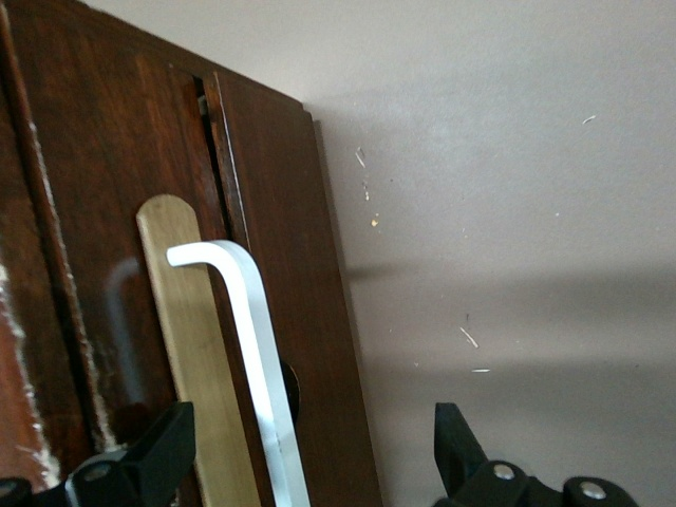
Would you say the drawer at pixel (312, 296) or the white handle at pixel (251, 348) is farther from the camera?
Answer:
The drawer is further.
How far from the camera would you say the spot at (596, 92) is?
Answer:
Roughly 22.6 centimeters from the viewpoint.
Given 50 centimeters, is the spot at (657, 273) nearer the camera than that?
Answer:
Yep.
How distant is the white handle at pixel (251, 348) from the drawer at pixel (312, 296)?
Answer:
They're about 10.1 centimeters apart.
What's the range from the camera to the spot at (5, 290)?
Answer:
Roughly 11.2 centimeters.
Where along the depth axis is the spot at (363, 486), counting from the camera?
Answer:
The camera is 27.5 centimeters from the spot at (363, 486).
